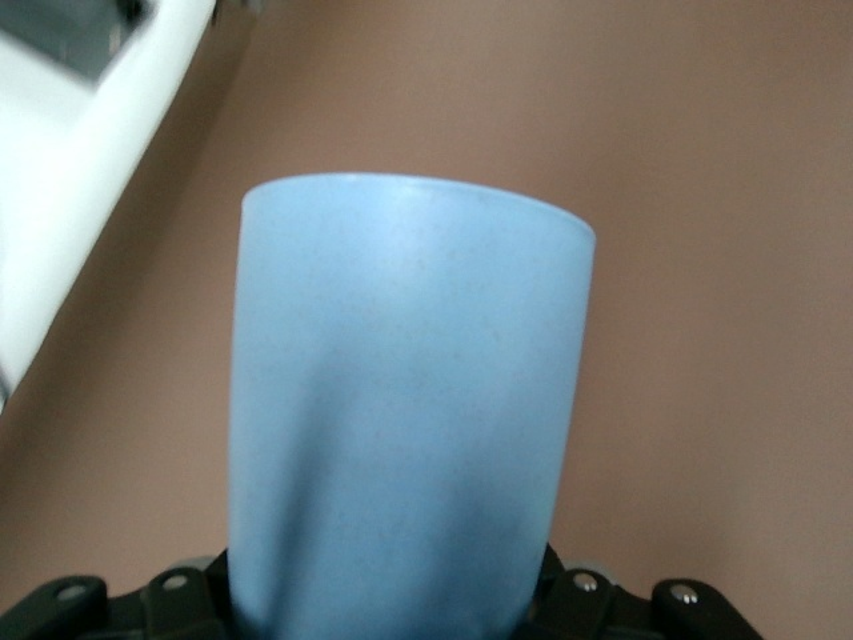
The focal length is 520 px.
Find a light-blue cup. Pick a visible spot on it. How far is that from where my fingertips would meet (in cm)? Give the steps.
Where the fingertips would meet: pixel (398, 521), depth ≈ 16.4 cm
Light-blue cup: pixel (409, 316), depth ≈ 7.8 cm
Ahead = object depth - fingertip depth = 7.8 - 16.4 = -8.6 cm
Right of the fingertips ≈ 0.7 cm
Down from the fingertips ≈ -6.4 cm
Total distance = √(ahead² + right² + down²) = √((-8.6)² + 0.7² + (-6.4)²) = 10.7 cm
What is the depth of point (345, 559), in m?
0.081
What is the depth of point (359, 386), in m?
0.079
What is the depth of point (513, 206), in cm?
8.0
